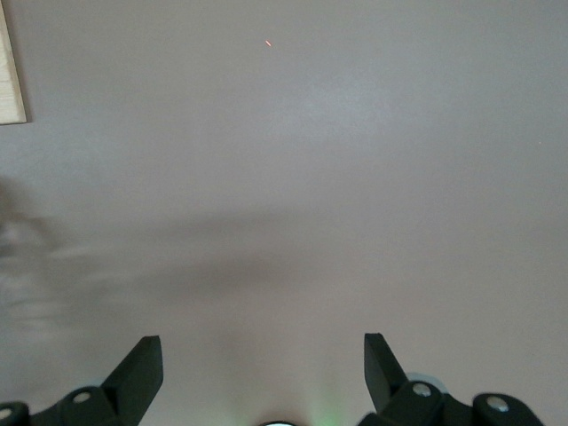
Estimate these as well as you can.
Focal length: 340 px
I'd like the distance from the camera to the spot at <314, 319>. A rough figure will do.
628 mm

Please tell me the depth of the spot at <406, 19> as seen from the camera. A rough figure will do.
539 mm

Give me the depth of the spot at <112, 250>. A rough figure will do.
608 mm

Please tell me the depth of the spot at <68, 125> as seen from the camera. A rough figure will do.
572 mm

